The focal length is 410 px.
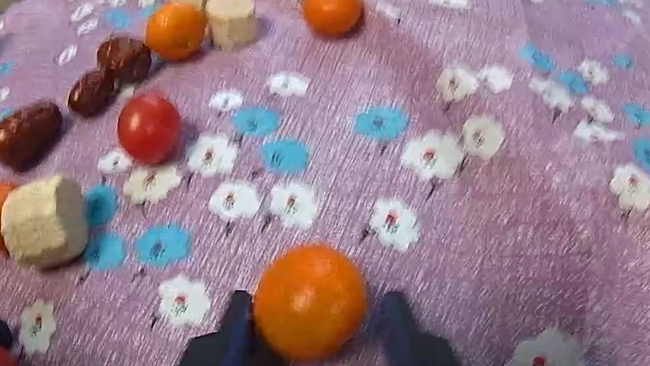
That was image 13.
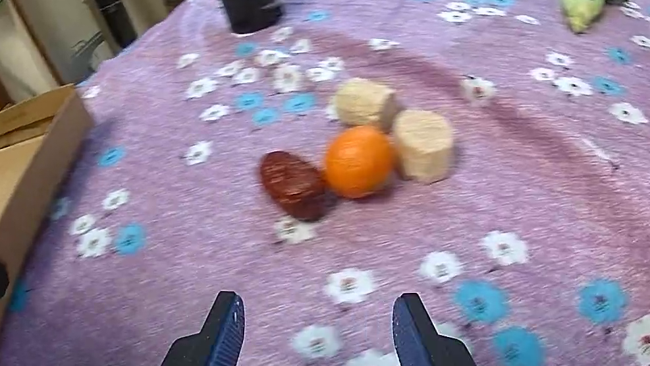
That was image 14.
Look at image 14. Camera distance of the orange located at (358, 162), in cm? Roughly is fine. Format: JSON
{"result_cm": 19}
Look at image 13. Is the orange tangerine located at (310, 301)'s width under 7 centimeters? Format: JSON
{"result": true}
